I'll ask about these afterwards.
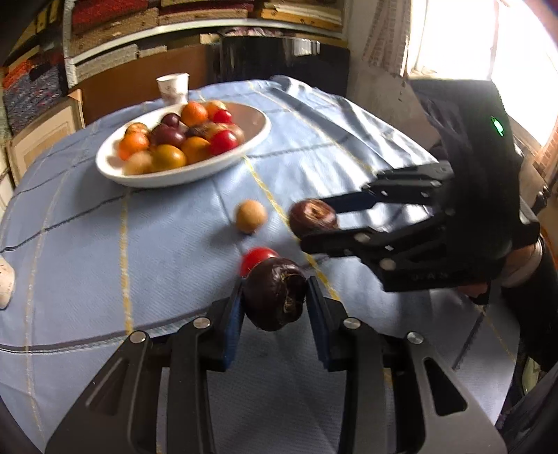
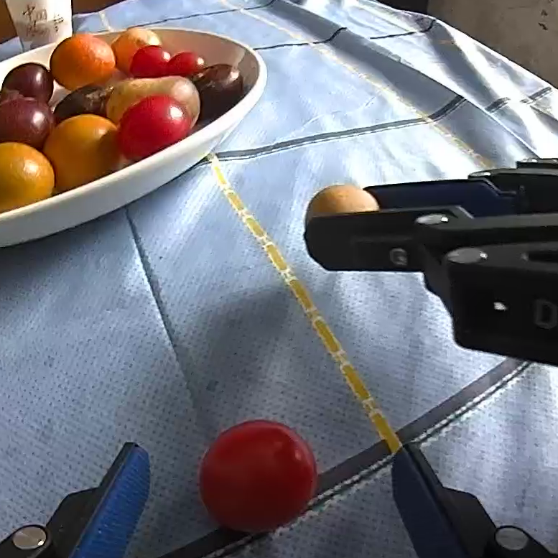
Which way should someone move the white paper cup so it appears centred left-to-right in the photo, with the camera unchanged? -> Right
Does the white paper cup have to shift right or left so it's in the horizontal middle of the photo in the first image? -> Right
